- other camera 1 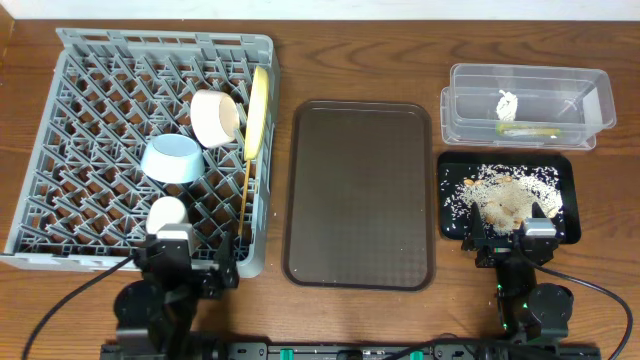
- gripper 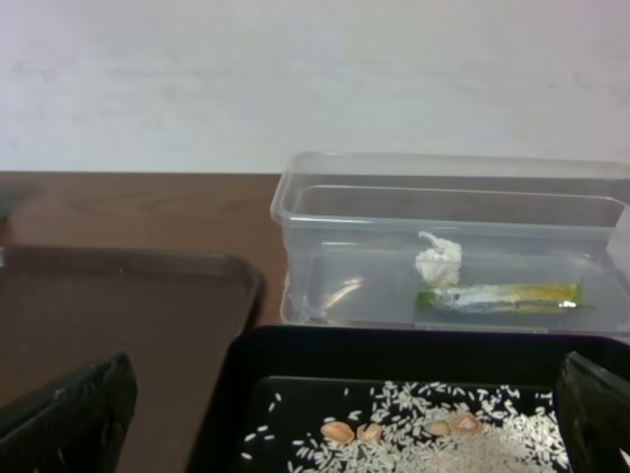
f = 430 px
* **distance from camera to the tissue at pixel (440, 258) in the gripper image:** 12.5 inches
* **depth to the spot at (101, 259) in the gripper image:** 16.9 inches
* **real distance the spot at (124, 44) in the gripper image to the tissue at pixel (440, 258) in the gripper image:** 18.8 inches
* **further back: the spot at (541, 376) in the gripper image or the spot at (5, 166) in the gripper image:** the spot at (5, 166) in the gripper image
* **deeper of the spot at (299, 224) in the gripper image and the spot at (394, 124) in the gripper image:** the spot at (394, 124) in the gripper image
